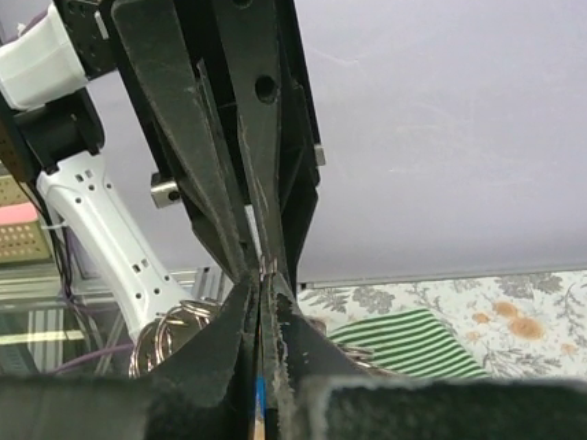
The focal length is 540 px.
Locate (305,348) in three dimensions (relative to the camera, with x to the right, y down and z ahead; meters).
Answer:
(0.002, 0.022, 0.091)

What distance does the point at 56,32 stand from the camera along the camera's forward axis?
0.355 metres

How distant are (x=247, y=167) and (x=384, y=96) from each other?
58.2 cm

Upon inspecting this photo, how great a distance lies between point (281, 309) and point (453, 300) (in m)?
0.683

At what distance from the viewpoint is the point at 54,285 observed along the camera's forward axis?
0.864 m

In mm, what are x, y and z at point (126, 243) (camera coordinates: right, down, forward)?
(-160, 22, 507)

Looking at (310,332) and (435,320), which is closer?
(310,332)

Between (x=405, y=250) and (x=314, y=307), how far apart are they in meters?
0.187

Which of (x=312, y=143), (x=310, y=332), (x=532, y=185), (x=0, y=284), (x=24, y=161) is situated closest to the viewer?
(x=310, y=332)

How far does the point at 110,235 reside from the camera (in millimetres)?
500

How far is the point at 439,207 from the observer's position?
2.676 feet

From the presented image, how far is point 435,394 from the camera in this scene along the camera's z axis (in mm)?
34

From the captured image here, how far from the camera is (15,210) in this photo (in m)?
1.015

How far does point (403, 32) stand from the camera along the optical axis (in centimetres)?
68.8

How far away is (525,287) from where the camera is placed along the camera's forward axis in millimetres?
765

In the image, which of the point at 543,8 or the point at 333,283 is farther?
the point at 333,283

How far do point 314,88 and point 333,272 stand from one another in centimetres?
30.4

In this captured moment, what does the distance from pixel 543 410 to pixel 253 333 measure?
0.071m

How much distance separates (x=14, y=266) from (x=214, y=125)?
0.883 m

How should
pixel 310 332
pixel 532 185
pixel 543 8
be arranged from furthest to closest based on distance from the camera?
1. pixel 532 185
2. pixel 543 8
3. pixel 310 332

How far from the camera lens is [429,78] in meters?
0.719

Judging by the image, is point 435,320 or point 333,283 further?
point 333,283

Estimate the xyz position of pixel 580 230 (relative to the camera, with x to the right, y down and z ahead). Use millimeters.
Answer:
(437, 17, 837)
